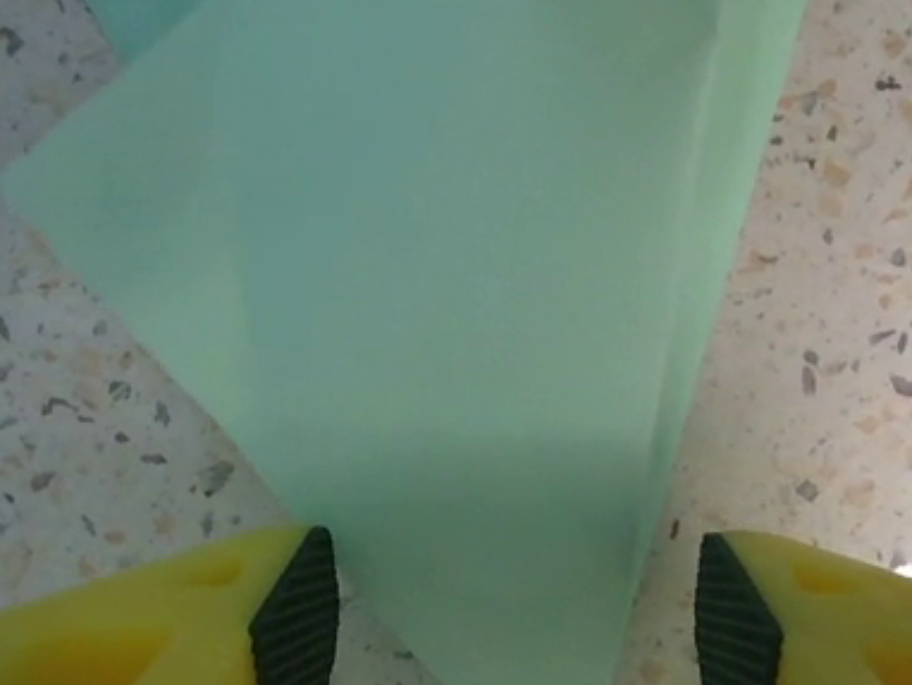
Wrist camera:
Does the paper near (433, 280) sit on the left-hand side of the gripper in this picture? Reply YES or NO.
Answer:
YES
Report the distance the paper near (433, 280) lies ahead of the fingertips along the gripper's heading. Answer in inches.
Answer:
Roughly 1.2 inches.
